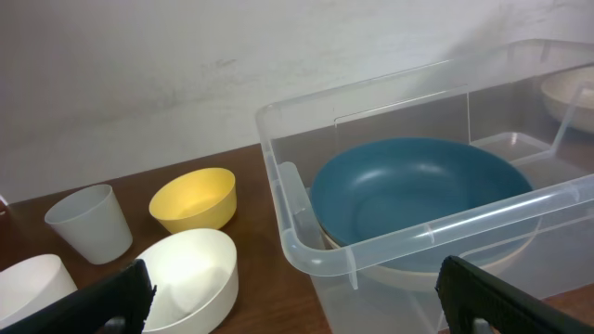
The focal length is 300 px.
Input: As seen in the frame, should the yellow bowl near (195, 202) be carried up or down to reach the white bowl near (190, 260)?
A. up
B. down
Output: B
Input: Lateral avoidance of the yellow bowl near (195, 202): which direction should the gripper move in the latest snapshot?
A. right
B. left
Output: A
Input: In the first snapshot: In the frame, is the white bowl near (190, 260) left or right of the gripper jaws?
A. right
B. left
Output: B
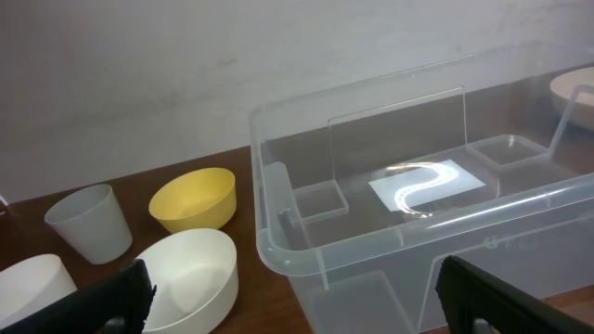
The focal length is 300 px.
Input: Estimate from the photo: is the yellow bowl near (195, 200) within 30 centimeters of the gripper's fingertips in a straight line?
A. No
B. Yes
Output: A
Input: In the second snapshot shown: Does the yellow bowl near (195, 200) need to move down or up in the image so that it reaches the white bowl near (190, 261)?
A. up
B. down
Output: B
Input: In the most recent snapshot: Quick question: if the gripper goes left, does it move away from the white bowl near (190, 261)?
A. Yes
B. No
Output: B
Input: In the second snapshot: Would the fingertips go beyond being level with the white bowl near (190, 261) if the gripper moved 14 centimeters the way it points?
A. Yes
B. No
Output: B
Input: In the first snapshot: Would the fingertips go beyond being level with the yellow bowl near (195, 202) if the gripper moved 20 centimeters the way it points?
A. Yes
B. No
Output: B
